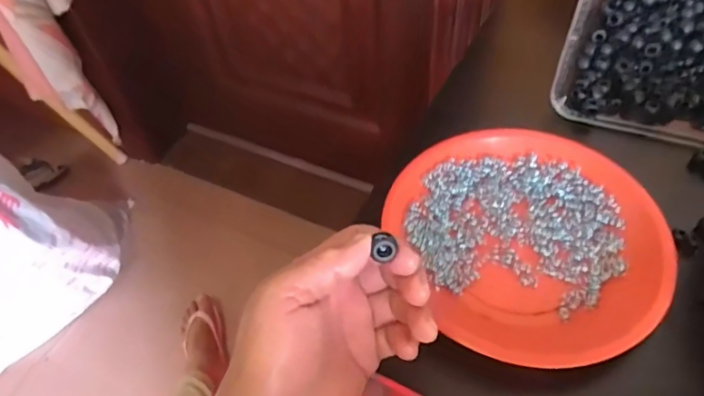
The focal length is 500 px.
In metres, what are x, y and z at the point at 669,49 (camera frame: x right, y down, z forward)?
(0.292, -0.136, 0.464)

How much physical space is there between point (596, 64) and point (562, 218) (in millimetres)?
176

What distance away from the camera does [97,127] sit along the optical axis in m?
1.39

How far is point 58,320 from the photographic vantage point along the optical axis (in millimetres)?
1169

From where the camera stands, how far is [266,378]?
0.741 feet

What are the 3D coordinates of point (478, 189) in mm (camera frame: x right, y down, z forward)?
(102, -7, 408)

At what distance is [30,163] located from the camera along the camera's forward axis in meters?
1.51

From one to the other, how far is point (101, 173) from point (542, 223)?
1478mm

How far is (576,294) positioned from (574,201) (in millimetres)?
82

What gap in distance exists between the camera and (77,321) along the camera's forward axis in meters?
1.21

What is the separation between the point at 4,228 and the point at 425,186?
904 millimetres

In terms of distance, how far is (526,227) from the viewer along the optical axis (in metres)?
0.38

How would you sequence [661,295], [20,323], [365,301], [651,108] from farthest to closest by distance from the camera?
[20,323] > [651,108] > [661,295] > [365,301]

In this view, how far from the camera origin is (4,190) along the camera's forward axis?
97.4cm

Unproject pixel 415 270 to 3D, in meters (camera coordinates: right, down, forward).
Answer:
(0.033, 0.037, 0.262)

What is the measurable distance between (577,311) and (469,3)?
44.1 centimetres

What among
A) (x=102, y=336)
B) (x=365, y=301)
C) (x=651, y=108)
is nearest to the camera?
(x=365, y=301)

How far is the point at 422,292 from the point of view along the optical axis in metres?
0.26

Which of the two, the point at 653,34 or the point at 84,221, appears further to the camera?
the point at 84,221

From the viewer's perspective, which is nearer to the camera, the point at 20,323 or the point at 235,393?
the point at 235,393

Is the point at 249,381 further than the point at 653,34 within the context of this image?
No

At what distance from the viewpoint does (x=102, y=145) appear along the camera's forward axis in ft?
4.77

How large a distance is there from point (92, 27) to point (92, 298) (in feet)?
2.05
